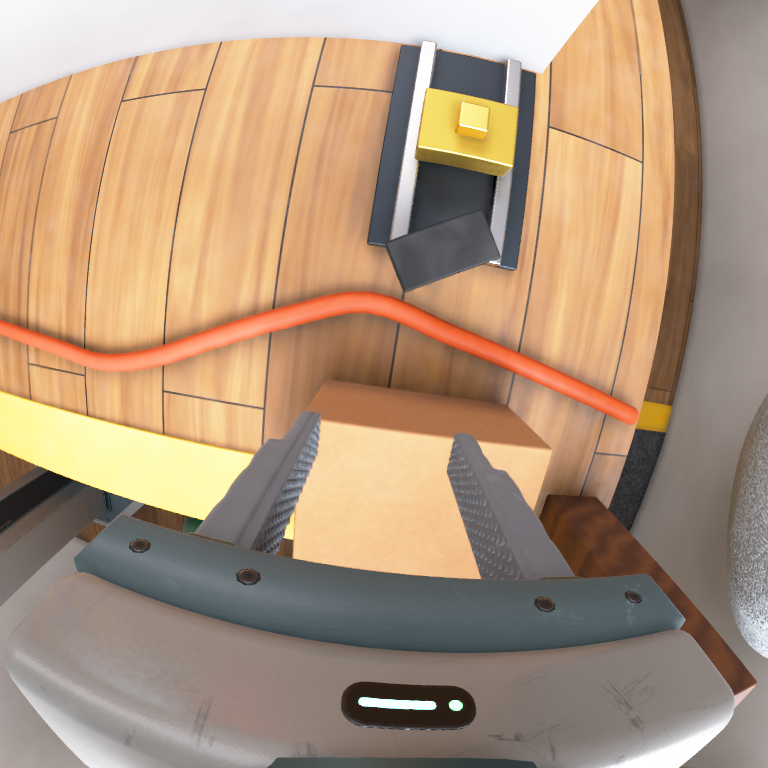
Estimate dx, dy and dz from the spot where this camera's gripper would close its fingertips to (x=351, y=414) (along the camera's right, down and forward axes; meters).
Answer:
(-0.024, -0.010, 0.071)

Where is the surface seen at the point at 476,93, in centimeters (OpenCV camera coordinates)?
(8.9, -27.9, 29.5)

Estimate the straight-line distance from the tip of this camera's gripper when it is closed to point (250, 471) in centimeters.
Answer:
9.2

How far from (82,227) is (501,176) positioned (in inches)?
17.88

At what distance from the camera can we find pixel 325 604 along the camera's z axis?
61 mm

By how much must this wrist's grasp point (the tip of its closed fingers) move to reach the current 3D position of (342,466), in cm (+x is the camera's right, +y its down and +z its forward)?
(-2.9, 2.5, 5.8)

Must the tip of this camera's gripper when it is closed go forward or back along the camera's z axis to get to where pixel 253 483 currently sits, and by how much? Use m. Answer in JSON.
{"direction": "back", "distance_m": 0.088}

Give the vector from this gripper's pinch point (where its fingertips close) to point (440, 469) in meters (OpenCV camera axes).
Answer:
(0.038, 0.027, 0.059)

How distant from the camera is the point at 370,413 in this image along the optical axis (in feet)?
0.94

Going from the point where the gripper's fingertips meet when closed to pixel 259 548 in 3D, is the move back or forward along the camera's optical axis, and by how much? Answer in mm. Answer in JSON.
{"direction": "back", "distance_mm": 109}

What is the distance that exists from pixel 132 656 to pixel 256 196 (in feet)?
1.23

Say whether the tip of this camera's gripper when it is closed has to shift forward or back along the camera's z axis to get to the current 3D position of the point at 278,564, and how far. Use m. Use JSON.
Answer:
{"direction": "back", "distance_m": 0.136}

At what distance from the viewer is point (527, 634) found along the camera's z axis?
5.7 cm

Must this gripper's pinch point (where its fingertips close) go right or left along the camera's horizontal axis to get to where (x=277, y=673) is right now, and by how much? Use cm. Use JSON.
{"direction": "left", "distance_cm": 1.6}

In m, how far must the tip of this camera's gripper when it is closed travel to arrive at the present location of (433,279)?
0.11

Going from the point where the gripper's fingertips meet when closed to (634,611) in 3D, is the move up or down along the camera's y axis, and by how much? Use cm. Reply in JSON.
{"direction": "down", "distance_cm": 1.7}

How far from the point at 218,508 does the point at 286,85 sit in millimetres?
396

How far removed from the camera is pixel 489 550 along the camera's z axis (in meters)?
0.12

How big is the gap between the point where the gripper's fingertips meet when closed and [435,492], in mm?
85

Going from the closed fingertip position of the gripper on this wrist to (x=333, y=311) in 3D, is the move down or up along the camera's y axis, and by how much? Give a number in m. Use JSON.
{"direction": "up", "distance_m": 0.096}
